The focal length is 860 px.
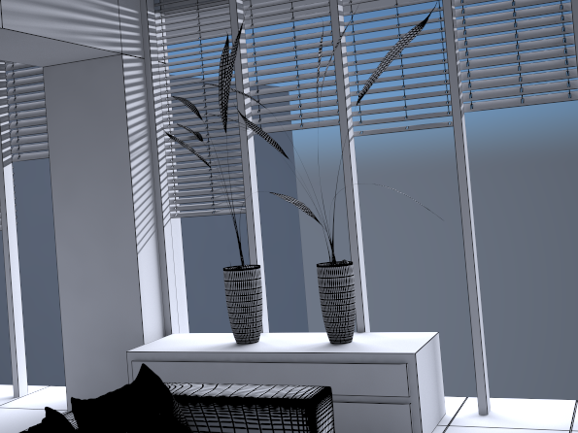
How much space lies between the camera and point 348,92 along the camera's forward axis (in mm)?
5030

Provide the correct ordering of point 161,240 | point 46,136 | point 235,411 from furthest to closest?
point 46,136, point 161,240, point 235,411

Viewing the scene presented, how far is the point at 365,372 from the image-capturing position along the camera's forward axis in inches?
173

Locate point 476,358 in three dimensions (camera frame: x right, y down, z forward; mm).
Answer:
(1017, 771, 4802)

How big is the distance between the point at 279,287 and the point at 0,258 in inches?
279

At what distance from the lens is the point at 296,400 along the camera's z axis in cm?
315

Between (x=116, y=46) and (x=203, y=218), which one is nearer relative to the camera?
(x=116, y=46)

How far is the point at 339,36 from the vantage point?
496cm

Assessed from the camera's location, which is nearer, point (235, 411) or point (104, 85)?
point (235, 411)

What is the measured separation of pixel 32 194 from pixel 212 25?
653cm

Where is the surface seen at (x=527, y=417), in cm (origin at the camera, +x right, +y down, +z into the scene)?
(126, 106, 469)

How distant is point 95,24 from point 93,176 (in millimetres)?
961

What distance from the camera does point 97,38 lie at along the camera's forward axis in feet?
16.2

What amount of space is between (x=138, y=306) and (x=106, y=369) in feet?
1.55

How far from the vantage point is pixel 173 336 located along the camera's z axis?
5345 millimetres

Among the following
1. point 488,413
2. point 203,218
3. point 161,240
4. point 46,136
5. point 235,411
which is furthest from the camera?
point 203,218

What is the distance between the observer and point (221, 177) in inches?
213

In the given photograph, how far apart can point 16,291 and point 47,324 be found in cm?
632

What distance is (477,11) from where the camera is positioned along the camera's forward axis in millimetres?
4797

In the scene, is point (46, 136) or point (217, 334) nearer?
point (217, 334)

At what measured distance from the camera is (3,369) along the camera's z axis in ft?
37.3

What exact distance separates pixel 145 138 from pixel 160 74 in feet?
1.50

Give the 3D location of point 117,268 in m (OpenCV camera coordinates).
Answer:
(-1.07, 0.32, 5.29)
